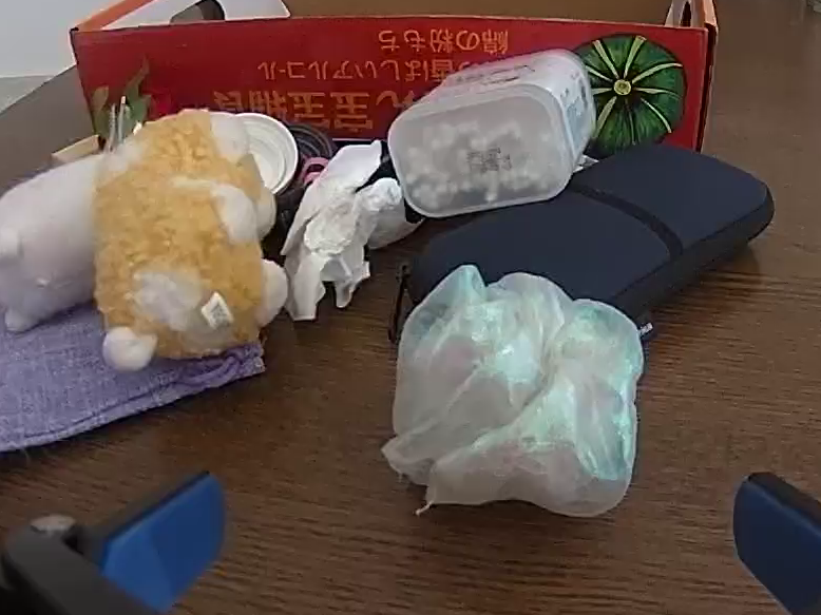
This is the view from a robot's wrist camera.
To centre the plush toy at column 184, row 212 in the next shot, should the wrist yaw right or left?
Left.
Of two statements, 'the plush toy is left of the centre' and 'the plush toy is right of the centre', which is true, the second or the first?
The first.
